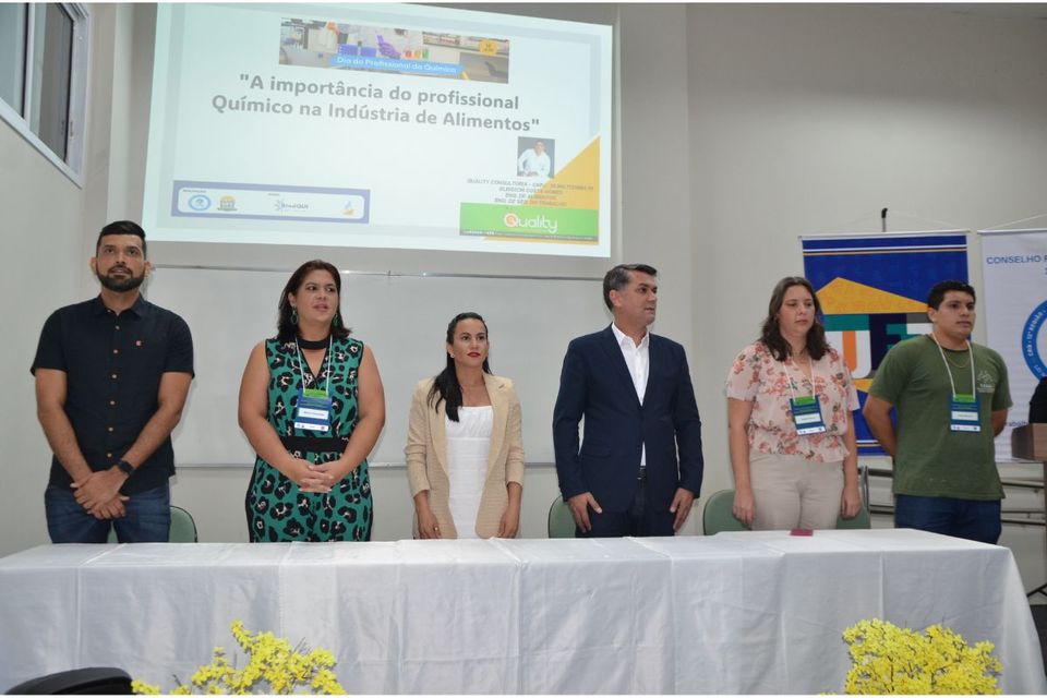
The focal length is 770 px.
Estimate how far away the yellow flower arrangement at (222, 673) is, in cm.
125.6
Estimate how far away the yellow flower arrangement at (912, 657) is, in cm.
138.7
